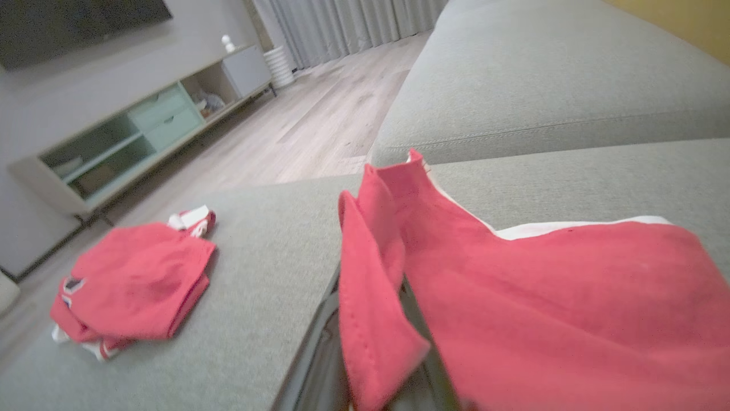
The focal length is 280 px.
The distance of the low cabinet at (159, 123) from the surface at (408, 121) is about 202.0 cm.
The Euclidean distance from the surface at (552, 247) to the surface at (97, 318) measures 36.7 cm.
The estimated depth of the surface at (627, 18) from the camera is 55.8 cm.
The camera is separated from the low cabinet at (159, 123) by 183.0 cm.
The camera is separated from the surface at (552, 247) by 15.3 cm.
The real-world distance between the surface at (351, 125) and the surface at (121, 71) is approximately 177.2 cm.
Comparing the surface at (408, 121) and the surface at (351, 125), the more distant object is the surface at (351, 125).
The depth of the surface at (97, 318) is 24.7 cm.
